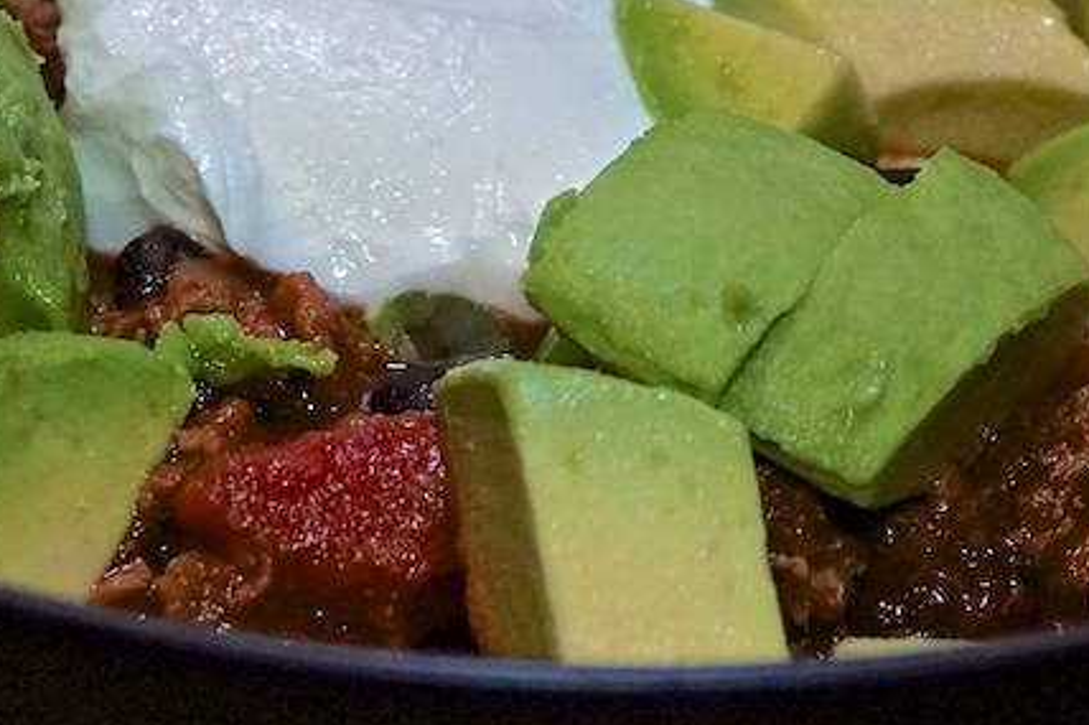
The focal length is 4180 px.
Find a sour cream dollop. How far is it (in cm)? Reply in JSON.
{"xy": [354, 69], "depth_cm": 29.9}
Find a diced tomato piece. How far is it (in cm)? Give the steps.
Position in the image: (334, 530)
Edges: (181, 494), (459, 555)
Apparent size = √((459 - 181)² + (555 - 494)²) = 285 px
Real size ≈ 1.8 cm
Distance from the camera = focal length · real size / apparent size = 4180 · 1.8 / 285 = 26.4 cm
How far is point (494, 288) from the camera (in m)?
0.290
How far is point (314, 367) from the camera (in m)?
0.273
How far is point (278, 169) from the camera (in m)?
0.293
